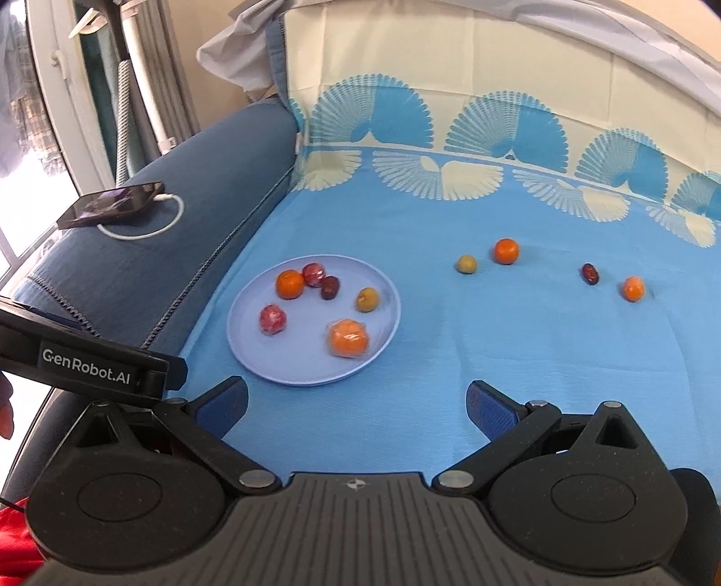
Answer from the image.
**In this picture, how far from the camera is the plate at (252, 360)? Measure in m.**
About 0.35 m.

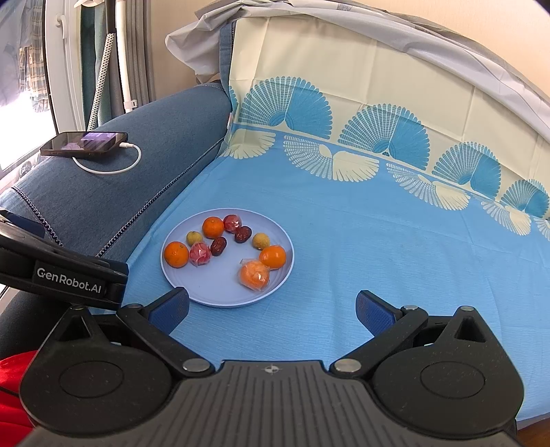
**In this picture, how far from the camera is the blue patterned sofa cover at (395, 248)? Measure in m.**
About 0.45 m.

